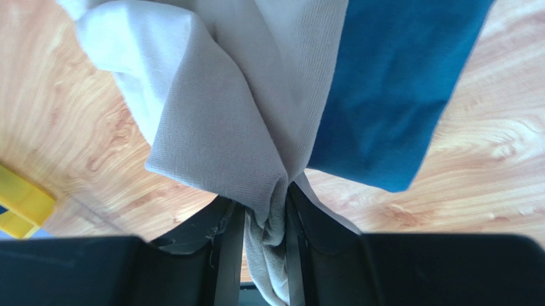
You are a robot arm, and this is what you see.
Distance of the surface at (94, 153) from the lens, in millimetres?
Roughly 433 millimetres from the viewpoint.

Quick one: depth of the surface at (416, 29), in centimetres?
I'd say 18.3 centimetres.

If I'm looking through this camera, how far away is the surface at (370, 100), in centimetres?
It's roughly 22.5 centimetres from the lens.

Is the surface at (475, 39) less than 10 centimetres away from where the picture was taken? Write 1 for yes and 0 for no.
0

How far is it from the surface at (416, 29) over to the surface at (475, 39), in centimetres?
They're about 3.5 centimetres apart.

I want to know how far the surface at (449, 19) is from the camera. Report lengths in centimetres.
About 17.4 centimetres from the camera.

